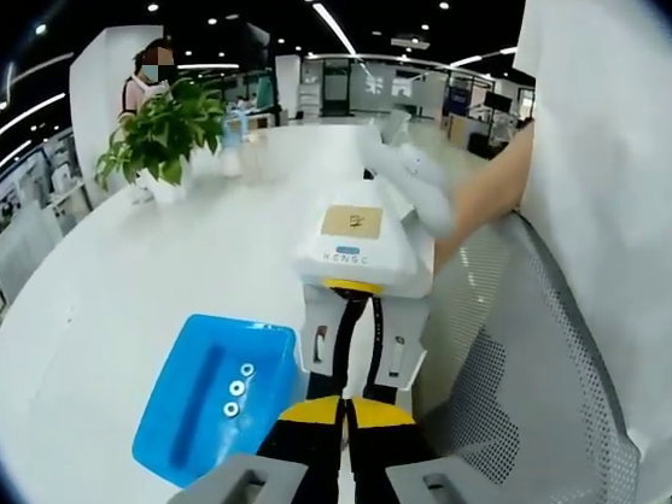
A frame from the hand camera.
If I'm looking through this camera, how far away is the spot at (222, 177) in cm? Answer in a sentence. That's 72.5 cm.
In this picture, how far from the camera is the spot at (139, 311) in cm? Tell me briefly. Close to 30.0 cm.
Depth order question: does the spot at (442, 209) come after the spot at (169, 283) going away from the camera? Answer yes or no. no
